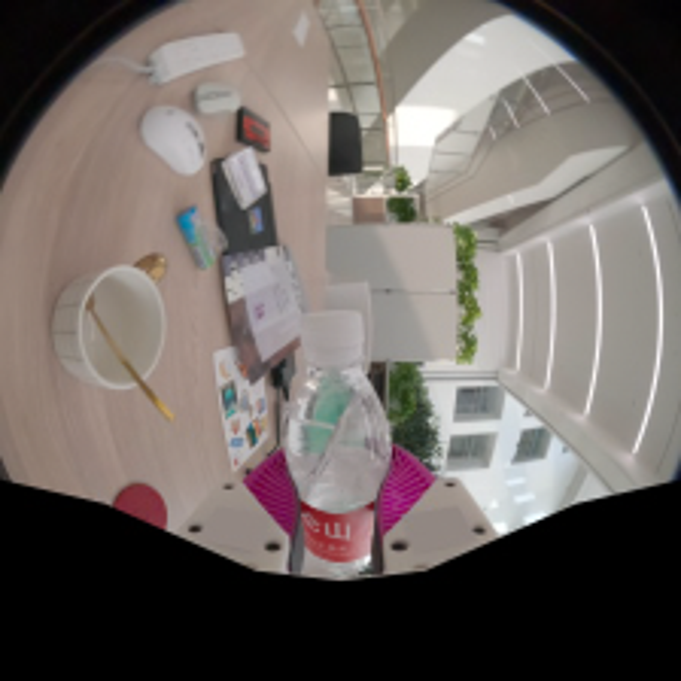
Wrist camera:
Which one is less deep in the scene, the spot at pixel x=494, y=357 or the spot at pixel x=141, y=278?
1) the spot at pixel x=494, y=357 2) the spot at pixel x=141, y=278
2
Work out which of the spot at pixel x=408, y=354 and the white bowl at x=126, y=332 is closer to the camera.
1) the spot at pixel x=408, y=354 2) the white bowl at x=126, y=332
2
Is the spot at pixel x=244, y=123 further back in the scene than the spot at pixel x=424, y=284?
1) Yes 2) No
2
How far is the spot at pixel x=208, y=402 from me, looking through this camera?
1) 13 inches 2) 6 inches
1
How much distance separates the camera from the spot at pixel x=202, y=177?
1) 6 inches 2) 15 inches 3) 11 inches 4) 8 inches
3
